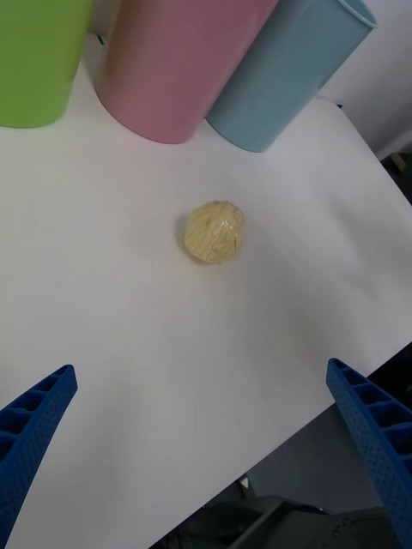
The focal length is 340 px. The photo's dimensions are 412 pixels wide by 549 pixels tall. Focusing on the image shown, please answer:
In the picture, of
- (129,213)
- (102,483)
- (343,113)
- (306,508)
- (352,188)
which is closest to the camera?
(102,483)

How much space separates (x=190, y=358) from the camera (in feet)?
1.030

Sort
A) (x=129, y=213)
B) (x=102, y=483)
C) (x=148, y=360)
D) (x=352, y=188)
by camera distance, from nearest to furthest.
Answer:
(x=102, y=483)
(x=148, y=360)
(x=129, y=213)
(x=352, y=188)

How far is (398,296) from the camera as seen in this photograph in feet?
1.879

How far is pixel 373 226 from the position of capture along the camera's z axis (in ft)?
2.172

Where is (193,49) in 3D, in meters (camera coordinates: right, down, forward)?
(-0.011, -0.233, 0.343)

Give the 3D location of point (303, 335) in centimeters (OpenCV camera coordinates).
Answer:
(11.9, 7.2, 40.5)

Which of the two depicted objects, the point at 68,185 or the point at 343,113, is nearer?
the point at 68,185

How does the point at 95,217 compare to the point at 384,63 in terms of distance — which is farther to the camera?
the point at 384,63

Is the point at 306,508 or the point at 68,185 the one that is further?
the point at 306,508

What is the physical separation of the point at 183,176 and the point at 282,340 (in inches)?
9.52

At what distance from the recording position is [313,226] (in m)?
0.540

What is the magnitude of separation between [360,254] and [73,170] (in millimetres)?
467

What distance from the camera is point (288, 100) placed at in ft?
1.542

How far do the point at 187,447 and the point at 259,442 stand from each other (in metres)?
0.075

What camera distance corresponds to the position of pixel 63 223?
0.316 meters

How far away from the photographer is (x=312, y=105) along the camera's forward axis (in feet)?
2.672

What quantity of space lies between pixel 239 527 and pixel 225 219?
0.535m

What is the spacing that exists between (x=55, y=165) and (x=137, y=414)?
0.258 m

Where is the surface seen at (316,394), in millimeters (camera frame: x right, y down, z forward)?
(123, 130, 371)

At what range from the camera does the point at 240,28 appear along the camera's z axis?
33.4 cm

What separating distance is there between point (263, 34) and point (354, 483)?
1624 millimetres

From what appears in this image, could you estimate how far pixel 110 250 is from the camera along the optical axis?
326 millimetres
